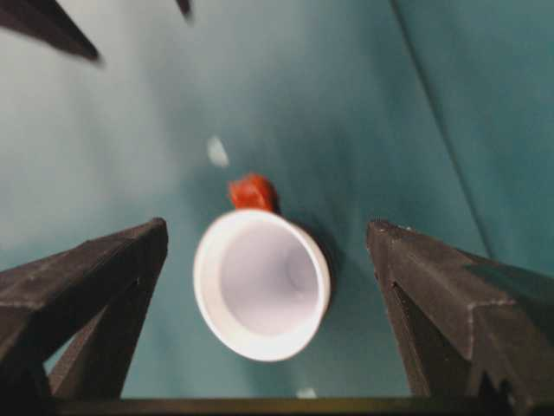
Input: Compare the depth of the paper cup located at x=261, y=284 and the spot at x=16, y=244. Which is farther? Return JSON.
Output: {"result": "spot at x=16, y=244"}
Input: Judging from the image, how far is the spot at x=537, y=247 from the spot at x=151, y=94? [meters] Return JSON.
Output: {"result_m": 0.296}
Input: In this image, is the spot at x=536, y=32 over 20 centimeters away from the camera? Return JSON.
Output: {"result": true}
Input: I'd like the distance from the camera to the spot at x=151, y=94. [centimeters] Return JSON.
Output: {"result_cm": 40.2}
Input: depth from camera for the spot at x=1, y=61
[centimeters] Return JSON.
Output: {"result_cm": 41.8}
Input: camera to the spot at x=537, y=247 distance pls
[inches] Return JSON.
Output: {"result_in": 14.4}
